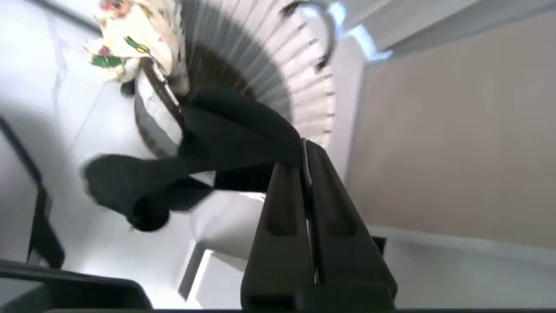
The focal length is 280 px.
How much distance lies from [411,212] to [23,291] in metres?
0.976

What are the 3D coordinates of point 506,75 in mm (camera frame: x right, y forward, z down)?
(762, 919, -270)

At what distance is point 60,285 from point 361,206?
3.302ft

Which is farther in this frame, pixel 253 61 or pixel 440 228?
pixel 440 228

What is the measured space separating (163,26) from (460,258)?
1002 mm

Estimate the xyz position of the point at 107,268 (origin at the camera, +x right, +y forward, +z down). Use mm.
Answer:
(-452, 748, 298)

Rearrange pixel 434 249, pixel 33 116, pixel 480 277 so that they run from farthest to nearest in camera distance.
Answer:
pixel 434 249 → pixel 480 277 → pixel 33 116

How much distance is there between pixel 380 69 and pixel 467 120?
49.4 cm

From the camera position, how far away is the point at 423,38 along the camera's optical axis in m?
1.251

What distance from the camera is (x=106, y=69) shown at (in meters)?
0.459

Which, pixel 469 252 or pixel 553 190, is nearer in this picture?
pixel 553 190

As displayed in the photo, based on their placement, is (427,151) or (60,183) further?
(427,151)

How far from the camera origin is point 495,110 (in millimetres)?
901

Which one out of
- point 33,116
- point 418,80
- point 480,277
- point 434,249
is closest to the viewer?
point 33,116

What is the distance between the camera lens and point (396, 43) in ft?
4.362

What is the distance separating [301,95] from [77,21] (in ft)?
2.127

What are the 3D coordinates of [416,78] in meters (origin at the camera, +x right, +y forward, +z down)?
(0.581, 1.157, -0.323)

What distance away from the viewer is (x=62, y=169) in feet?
2.351

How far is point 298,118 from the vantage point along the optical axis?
68.5 cm

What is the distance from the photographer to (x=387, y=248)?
1.070 m

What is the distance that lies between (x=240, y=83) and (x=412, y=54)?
0.827 m

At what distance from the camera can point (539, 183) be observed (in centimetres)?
75.2

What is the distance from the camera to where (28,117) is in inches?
27.08
